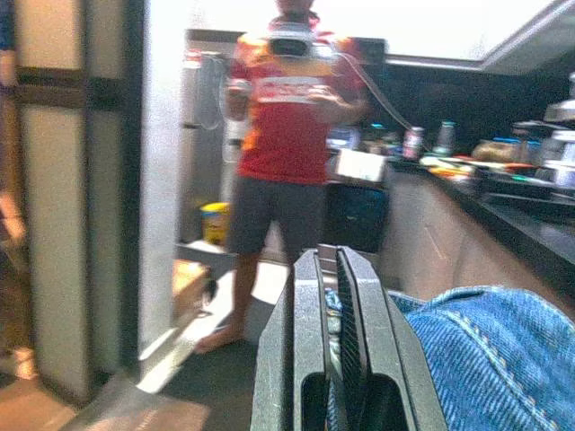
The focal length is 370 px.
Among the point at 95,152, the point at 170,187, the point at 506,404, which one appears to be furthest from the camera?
the point at 170,187

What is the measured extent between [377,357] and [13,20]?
1.153 meters

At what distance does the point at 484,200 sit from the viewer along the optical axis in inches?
36.09

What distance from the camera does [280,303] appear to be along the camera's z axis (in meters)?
0.083

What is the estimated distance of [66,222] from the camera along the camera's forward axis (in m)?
0.931

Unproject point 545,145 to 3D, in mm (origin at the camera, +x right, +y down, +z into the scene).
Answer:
(799, -198, 1120)

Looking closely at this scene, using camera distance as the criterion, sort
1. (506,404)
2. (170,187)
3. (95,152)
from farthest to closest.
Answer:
(170,187), (95,152), (506,404)

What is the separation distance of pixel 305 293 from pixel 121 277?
42.43 inches

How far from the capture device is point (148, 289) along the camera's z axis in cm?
111.5

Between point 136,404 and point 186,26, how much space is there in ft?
3.772

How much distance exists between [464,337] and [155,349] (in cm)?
127.7

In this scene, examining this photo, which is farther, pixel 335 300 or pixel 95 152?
pixel 95 152

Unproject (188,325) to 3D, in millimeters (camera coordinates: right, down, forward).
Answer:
(-384, 445, 1394)

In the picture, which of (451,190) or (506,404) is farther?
(451,190)

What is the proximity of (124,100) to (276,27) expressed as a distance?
0.487m

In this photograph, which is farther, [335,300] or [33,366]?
[33,366]

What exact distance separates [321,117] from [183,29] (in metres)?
0.478

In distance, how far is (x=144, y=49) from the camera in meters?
0.871

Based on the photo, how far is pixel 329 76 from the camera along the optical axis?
3.411 ft

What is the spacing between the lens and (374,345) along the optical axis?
0.233 ft

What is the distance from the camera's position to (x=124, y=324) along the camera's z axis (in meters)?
1.066

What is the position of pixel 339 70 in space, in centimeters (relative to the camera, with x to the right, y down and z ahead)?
(14.7, -40.0, 104.0)

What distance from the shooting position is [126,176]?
3.209ft
